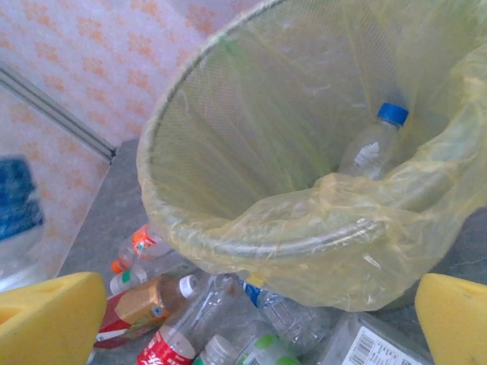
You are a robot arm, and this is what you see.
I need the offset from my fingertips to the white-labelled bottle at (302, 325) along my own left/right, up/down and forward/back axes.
47 millimetres to the right, 238 millimetres down, 170 millimetres forward

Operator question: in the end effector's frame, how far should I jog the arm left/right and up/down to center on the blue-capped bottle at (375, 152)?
126 millimetres to the right, 60 millimetres down

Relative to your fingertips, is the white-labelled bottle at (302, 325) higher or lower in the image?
lower

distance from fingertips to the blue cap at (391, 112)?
300 millimetres

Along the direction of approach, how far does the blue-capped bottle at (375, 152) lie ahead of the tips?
250 millimetres

